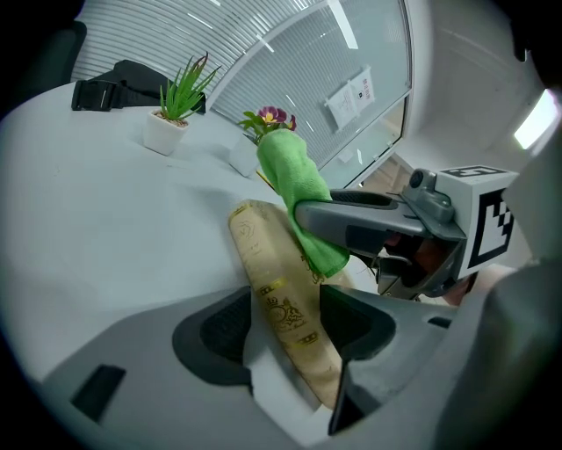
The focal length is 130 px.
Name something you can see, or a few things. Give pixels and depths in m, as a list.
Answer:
- cloth [294, 198]: 0.125 m

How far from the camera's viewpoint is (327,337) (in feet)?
0.261

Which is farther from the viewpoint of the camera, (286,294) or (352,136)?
(352,136)

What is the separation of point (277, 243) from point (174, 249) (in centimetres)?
8.7

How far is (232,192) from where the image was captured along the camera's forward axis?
0.197 m

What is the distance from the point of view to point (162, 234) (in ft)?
0.281

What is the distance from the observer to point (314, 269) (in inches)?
5.08

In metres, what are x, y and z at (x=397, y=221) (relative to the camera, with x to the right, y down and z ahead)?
(0.092, -0.001, 0.087)

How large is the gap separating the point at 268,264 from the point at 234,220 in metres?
0.060

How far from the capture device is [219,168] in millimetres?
218

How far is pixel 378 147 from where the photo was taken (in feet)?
5.033

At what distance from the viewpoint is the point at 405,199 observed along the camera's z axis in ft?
0.383

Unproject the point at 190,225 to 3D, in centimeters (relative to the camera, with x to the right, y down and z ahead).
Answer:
(-8.7, 0.2, 11.1)

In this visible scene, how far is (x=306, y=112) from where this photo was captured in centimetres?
70.8

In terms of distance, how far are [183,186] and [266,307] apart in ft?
0.510

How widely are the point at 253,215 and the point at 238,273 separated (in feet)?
0.187

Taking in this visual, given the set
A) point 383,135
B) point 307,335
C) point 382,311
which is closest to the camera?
point 382,311

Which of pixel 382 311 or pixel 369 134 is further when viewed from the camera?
pixel 369 134
